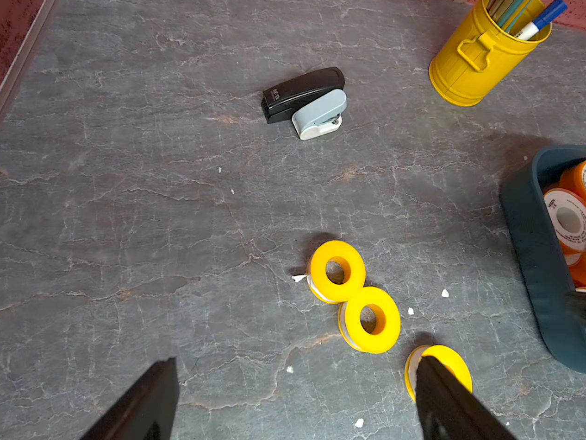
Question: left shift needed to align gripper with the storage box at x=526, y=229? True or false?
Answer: False.

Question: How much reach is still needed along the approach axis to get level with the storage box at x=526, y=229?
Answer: 24.5 cm in the pointing direction.

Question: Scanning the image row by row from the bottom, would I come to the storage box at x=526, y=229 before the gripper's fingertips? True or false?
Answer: False.

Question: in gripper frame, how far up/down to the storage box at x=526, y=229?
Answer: Shift 10.8 cm down.

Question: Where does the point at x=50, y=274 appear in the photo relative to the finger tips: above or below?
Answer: In the photo, the point at x=50, y=274 is above the finger tips.

